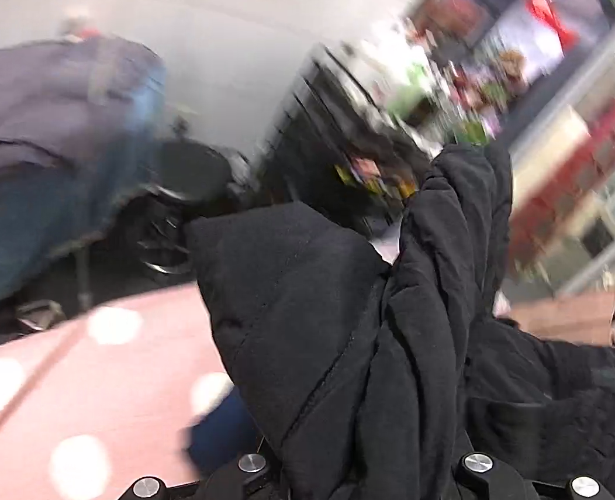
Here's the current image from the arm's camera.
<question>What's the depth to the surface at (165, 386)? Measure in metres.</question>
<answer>That's 0.416 m.</answer>
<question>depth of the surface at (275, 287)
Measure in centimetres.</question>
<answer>The depth is 10.6 cm.</answer>
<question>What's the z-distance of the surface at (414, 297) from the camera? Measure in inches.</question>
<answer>3.8 in from the camera.</answer>
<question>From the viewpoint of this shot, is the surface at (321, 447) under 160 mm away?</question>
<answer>Yes.</answer>
